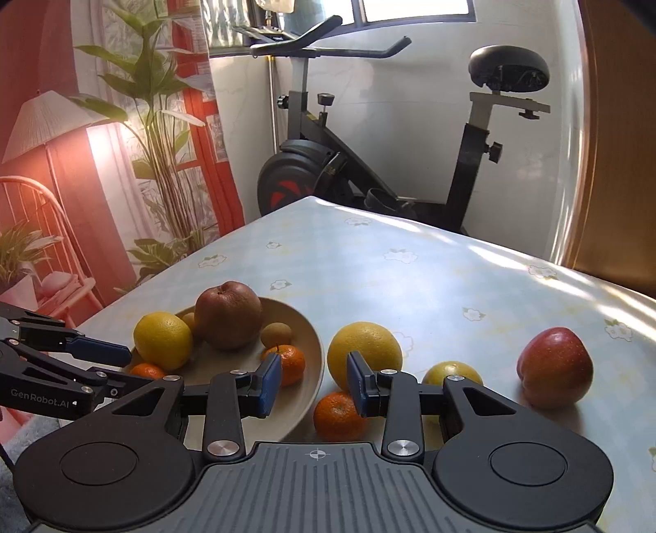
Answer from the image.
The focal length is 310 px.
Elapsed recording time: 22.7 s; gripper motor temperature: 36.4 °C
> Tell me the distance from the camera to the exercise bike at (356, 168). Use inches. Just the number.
35.3
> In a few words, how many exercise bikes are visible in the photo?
One exercise bike.
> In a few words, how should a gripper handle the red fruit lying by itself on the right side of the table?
Gently, to avoid bruising it.
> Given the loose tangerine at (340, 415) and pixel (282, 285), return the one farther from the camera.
pixel (282, 285)
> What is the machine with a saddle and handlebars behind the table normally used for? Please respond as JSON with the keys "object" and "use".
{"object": "exercise bike", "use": "indoor cycling exercise"}
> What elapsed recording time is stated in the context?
The stated elapsed recording time is 22.7 s.
